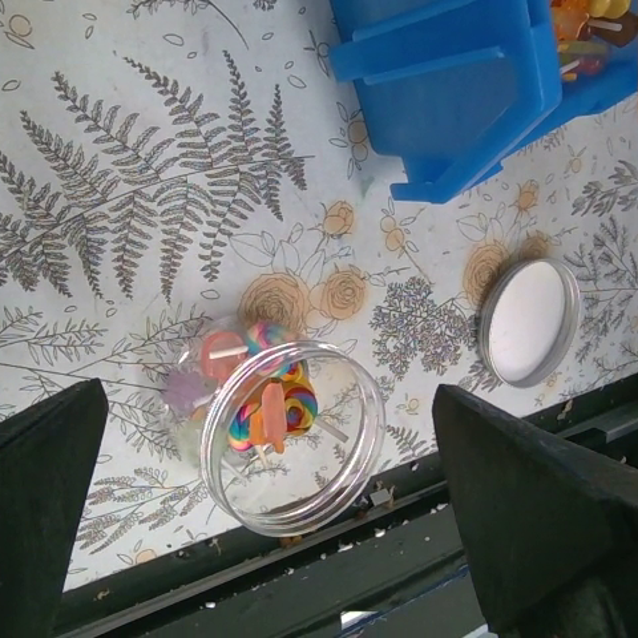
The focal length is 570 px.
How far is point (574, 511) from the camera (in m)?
0.079
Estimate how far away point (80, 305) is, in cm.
24.1
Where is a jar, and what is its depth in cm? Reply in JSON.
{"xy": [287, 491], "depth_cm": 31.4}
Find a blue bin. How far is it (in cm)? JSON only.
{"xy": [451, 60], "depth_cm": 20.0}
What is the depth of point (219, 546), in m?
0.325
